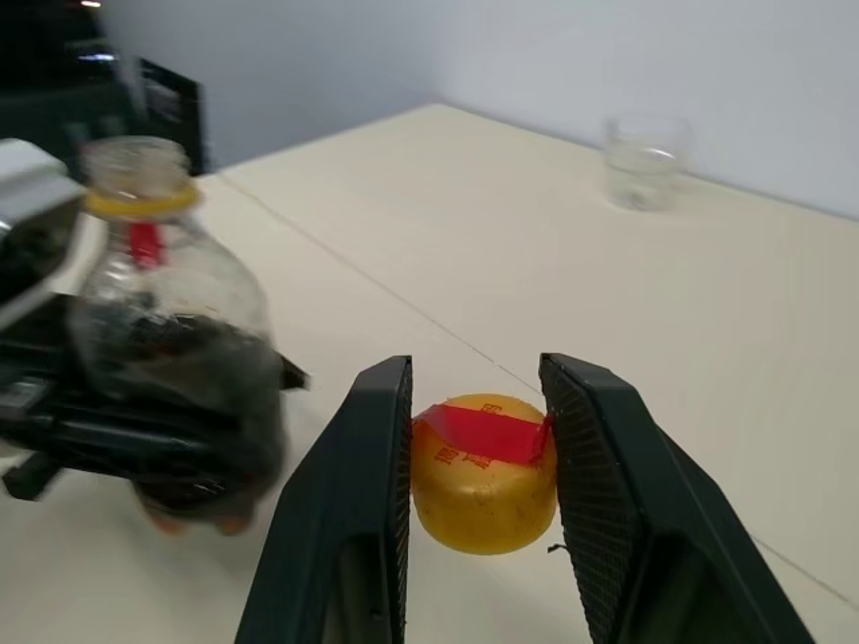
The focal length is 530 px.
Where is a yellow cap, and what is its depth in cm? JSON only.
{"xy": [483, 468], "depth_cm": 8.5}
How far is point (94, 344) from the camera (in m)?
0.16
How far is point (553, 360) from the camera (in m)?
0.10
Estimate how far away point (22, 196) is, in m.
0.16
